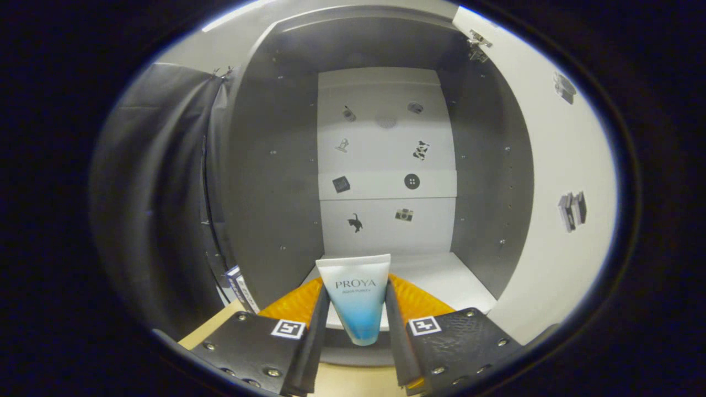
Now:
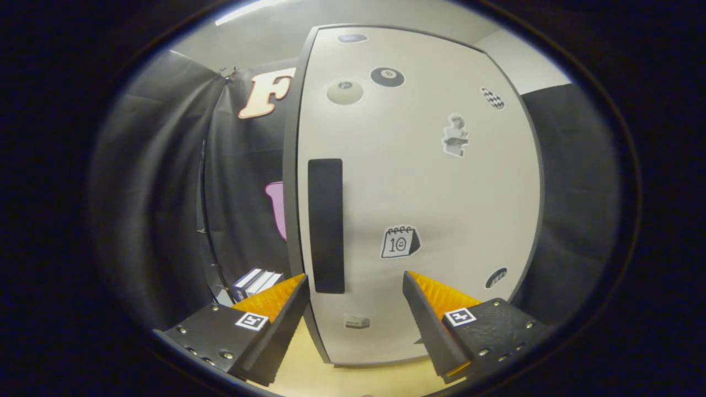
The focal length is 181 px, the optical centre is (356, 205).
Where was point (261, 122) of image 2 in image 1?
hidden
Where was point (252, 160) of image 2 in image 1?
hidden
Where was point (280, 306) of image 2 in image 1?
on the gripper
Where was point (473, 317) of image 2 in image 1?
on the gripper
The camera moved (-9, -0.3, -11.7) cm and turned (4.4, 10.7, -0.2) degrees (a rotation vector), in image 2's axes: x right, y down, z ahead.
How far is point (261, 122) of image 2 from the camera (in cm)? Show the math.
In image 1: hidden, so can't triangulate
Depth: about 55.0 cm
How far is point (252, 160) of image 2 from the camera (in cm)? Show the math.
In image 1: hidden, so can't triangulate
Depth: about 56.4 cm
